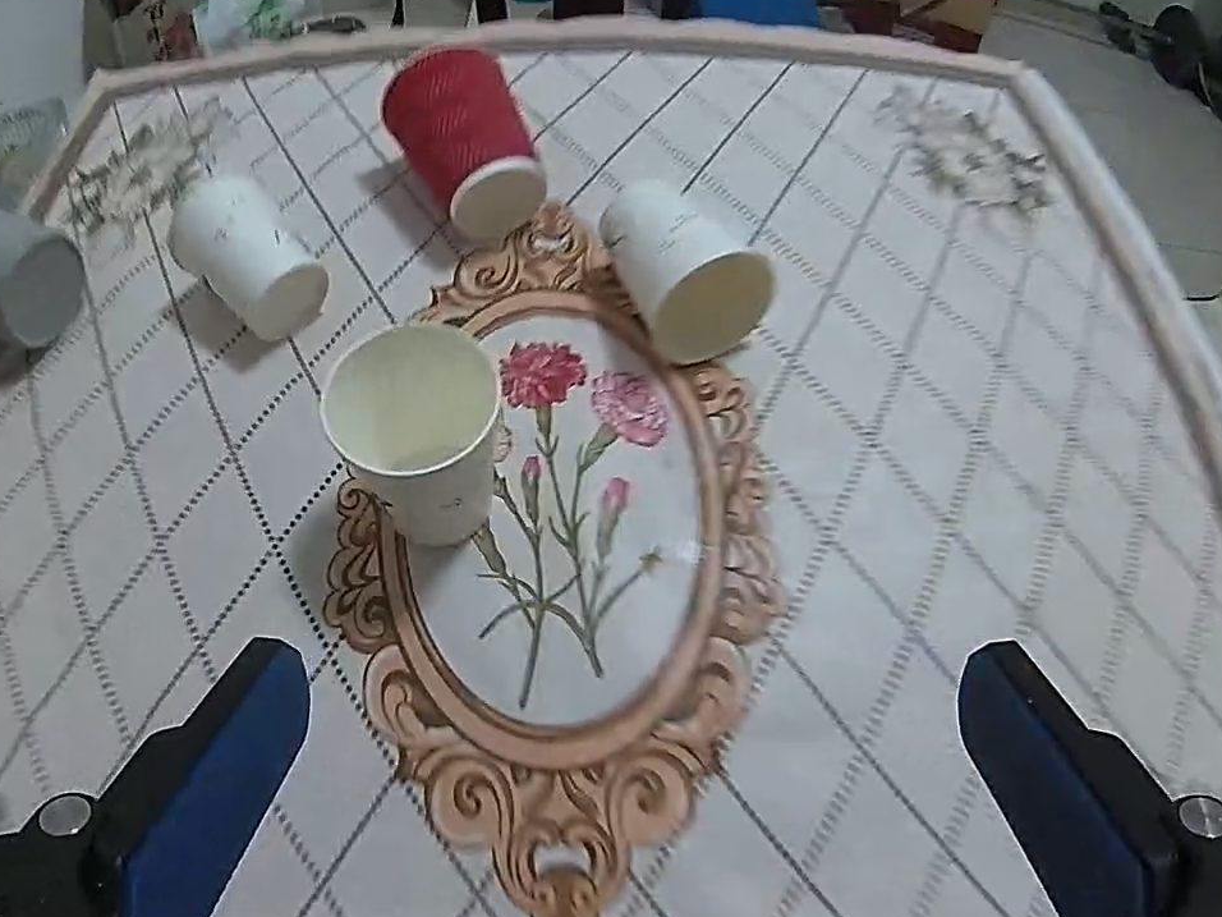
Which half of the photo would a careless crop have to discard to lose the printed cup at (229, 235), left or right?
Answer: left
Tracing a straight line with your finger from the printed cup at (229, 235) toward the white cup at (698, 288), do you move left or right?
Answer: right
Suppose the camera were aimed squarely at the red cup at (449, 109). Which way, right or left, should it pan to center the white cup at (698, 288)?
Answer: right
